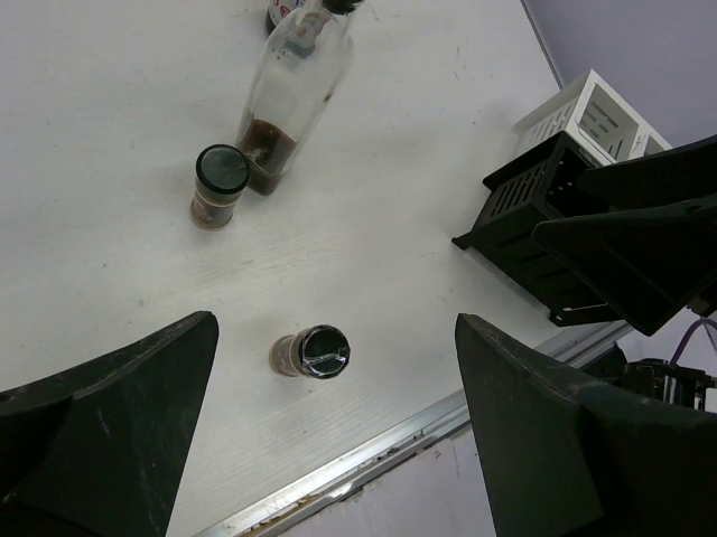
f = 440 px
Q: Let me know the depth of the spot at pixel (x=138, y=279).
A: 15.4in
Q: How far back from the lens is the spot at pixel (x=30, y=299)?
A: 14.1in
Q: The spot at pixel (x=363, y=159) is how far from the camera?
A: 19.9in
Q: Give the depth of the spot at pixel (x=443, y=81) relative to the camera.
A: 22.8in
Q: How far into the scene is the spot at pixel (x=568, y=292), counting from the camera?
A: 19.6in
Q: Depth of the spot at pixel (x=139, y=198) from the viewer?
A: 16.0in
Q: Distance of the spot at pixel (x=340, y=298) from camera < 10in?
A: no
